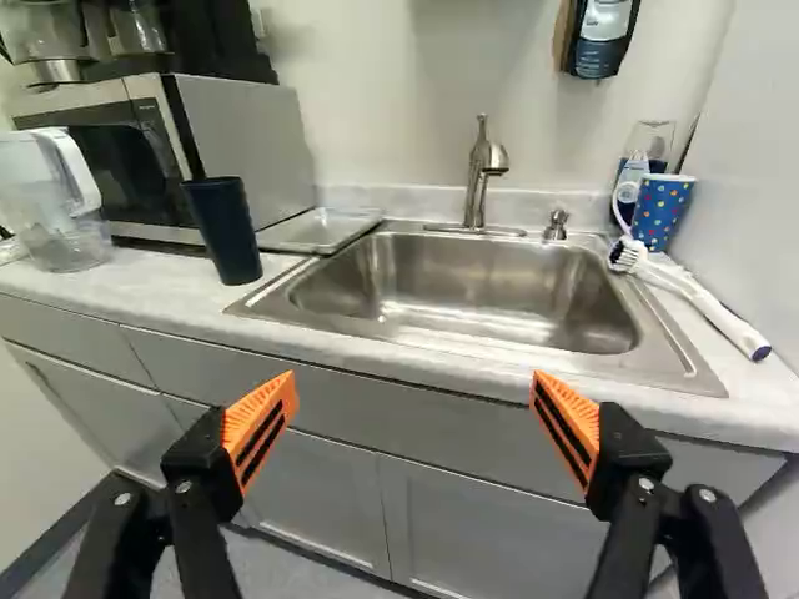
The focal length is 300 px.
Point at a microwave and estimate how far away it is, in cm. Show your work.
Location: (151, 131)
Edges: (151, 74), (174, 241)
Size in pixels = √((174 - 151)² + (241 - 74)²) = 169 px
Physical size ≈ 29.8 cm
Distance from the camera = focal length × physical size / size in pixels = 300 × 29.8 / 169 = 52.9 cm
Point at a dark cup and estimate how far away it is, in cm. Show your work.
Location: (217, 200)
Edges: (210, 179), (240, 283)
Size in pixels = √((240 - 210)² + (283 - 179)²) = 108 px
Physical size ≈ 17.0 cm
Distance from the camera = focal length × physical size / size in pixels = 300 × 17.0 / 108 = 47.2 cm
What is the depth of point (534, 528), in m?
0.452
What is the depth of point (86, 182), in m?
0.511
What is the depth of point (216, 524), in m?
0.093
